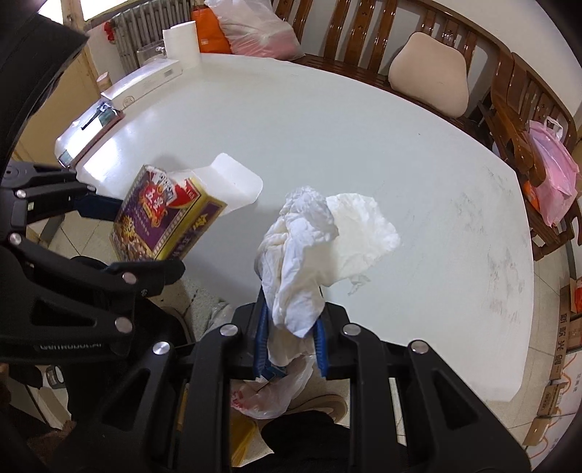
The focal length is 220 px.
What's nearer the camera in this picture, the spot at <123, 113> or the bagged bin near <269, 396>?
the spot at <123, 113>

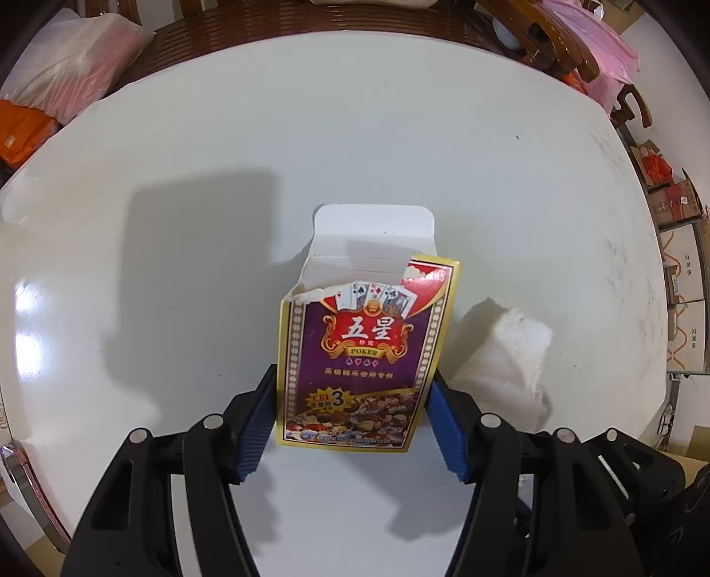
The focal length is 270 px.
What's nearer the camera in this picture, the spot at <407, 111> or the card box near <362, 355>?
the card box near <362, 355>

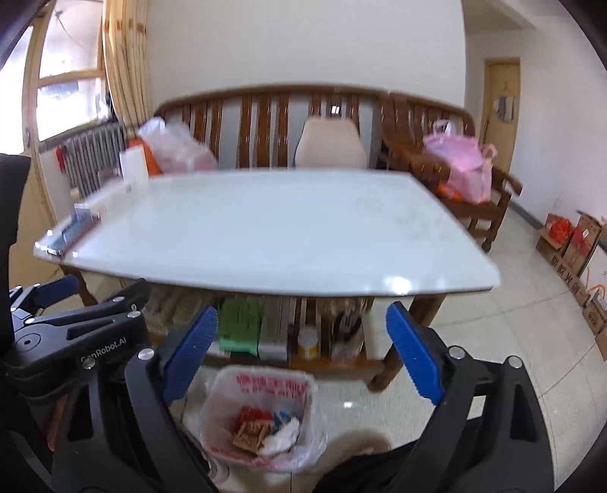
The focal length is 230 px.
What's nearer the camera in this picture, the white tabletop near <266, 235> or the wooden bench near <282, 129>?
the white tabletop

